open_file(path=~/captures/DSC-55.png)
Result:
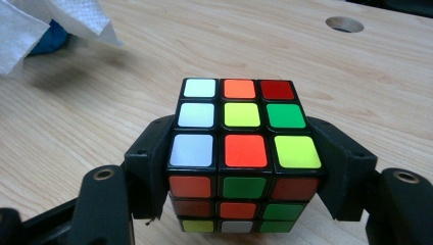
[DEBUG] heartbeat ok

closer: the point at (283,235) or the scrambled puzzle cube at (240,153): The scrambled puzzle cube at (240,153).
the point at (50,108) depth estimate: 19.7 cm.
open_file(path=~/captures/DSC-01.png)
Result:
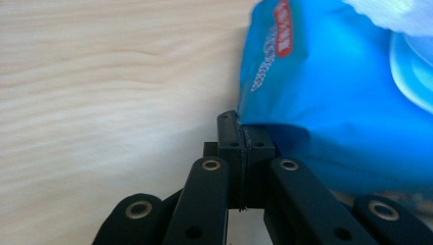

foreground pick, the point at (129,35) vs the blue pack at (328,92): The blue pack at (328,92).
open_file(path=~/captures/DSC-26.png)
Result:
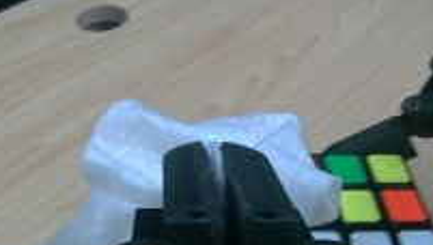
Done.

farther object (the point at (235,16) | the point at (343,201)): The point at (235,16).
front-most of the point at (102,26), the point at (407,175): The point at (407,175).
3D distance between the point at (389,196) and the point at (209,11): 31.0 cm.
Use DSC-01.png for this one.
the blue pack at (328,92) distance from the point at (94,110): 13.4 cm.
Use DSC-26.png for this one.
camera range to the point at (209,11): 45.9 cm.
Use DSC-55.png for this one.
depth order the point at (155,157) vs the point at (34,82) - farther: The point at (34,82).
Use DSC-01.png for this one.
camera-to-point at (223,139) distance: 8.5 cm.
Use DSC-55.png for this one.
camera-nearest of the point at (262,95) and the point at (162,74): The point at (262,95).
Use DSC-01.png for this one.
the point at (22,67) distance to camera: 15.2 cm.
